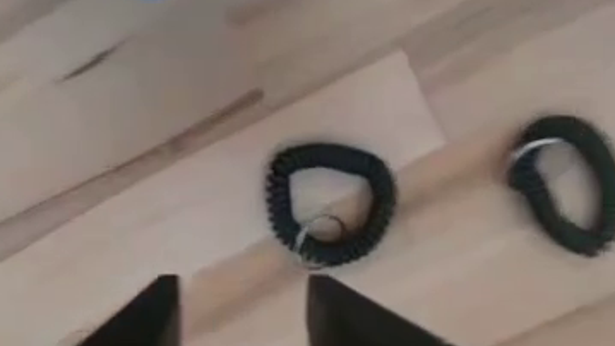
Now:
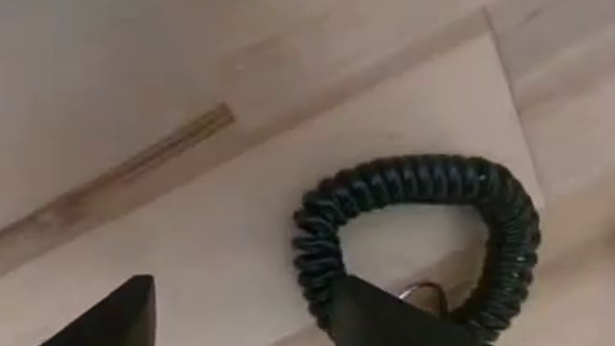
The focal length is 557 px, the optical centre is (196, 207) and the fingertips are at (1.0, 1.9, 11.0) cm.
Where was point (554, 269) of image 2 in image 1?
[451, 184]
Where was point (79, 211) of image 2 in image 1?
[180, 146]
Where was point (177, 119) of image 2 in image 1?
[232, 96]
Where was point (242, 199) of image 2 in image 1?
[260, 145]
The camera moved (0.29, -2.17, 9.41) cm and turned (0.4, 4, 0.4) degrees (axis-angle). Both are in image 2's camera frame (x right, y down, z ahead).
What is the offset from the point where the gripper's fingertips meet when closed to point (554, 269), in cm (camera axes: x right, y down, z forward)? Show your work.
In image 1: (451, 184)
Lens distortion: small
Without the rotation = (451, 184) rotated by (-0.4, -4, -0.4) degrees = (405, 187)
Shift in x = 405 - 554 = -149 px
Pixels from centre = 405 - 196 = 209 px
Depth = (focal length × move right - pixels from centre × move ahead) / shift = (557 × 0.29 - 209 × 9.41) / (-149) = (161.53 - 1966.69) / (-149) = -1805.16 / (-149) = 12.1 cm
Right of the camera = (x - centre x) × depth / focal length = (554 - 196) × 12.1 / 557 = 7.8 cm
Down from the camera = (y - centre y) × depth / focal length = (269 - 207) × 12.1 / 557 = 1.3 cm
From the fingertips = (right, down, depth) - fingertips = (7.8, 1.3, 12.1) - (1.0, 1.9, 11.0) = (6.8, -0.6, 1.1) cm
If I closed now, would that point be between the fingertips? no
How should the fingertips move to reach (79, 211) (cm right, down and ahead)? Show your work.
In image 1: (180, 146)
Lens distortion: small
Without the rotation = (180, 146) rotated by (-0.4, -4, -0.4) degrees = (141, 150)
Shift in x = 141 - 79 = 62 px
Pixels from centre = 141 - 196 = -55 px
Depth = (focal length × move right - pixels from centre × move ahead) / shift = (557 × 0.29 - (-55) × 9.41) / 62 = (161.53 - (-517.55)) / 62 = 679.08 / 62 = 11.0 cm
Right of the camera = (x - centre x) × depth / focal length = (79 - 196) × 11.0 / 557 = -2.3 cm
Down from the camera = (y - centre y) × depth / focal length = (211 - 207) × 11.0 / 557 = 0.1 cm
From the fingertips = (right, down, depth) - fingertips = (-2.3, 0.1, 11.0) - (1.0, 1.9, 11.0) = (-3.3, -1.8, 0.0) cm
If I closed now, would that point be between the fingertips? maybe
